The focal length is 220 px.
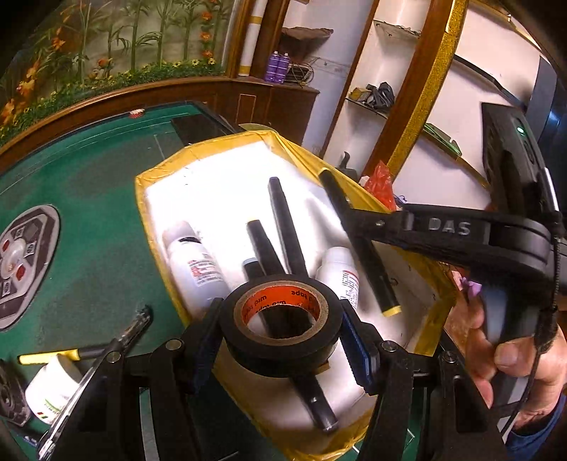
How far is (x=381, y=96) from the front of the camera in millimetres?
833

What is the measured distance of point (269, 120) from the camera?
4.089 ft

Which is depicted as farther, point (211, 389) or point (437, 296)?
point (437, 296)

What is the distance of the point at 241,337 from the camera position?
8.8 centimetres

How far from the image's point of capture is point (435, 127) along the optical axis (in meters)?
0.753

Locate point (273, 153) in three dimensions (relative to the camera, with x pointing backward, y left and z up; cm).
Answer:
(-26.1, 0.8, 11.7)

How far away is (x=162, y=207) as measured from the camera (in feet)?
0.630

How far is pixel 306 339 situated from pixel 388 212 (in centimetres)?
14.9

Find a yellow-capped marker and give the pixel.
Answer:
(50,357)

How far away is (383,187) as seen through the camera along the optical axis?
33.68 inches

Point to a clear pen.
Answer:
(131, 332)

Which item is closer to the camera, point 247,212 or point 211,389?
point 211,389

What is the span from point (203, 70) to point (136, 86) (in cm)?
39.9

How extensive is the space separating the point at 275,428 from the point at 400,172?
4.044 ft

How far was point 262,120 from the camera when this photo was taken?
4.058 feet

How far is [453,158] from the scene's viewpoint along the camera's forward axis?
2.390ft

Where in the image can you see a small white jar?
(53, 387)

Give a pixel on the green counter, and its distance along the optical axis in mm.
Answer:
(92, 248), 161 mm

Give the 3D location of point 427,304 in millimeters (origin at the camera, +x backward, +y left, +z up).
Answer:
(-169, -142, -57)

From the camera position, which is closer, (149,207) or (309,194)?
(149,207)

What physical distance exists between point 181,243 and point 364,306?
0.154 meters
